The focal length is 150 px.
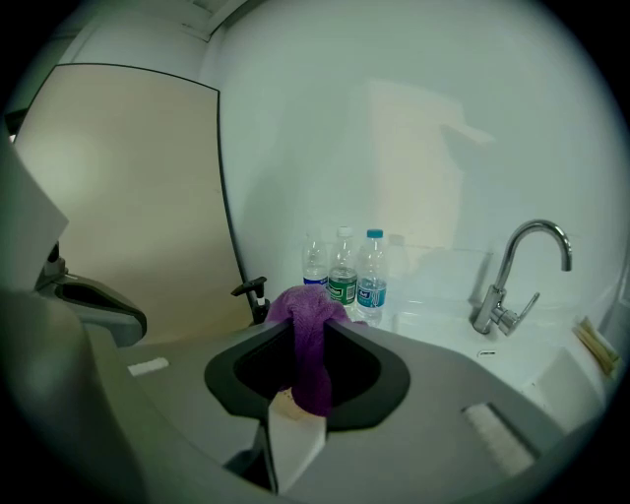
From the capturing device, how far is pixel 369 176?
32.6 centimetres

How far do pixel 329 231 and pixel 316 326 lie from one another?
32.9cm

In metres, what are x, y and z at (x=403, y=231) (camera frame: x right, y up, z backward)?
(0.207, 0.042, -0.321)

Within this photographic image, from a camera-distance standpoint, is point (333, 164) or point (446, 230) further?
point (333, 164)

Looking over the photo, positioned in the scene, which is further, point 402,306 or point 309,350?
point 402,306

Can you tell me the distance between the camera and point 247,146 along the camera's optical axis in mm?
475

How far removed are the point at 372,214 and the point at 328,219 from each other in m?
0.118

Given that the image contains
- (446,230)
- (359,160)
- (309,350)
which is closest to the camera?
(309,350)

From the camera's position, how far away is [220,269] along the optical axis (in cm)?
54.8

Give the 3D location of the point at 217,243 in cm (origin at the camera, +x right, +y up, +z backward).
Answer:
(-40.2, 2.4, -54.5)

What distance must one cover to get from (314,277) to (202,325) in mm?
499

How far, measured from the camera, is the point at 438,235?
0.283m

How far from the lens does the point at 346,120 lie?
12.27 inches

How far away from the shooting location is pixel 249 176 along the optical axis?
0.499 meters

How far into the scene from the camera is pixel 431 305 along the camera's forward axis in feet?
1.026

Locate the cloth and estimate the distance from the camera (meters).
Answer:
(309, 339), 0.093 meters

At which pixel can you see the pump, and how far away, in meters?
(260, 291), 0.163 meters

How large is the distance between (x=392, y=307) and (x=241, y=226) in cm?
60.3

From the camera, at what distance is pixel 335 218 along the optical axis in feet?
1.280
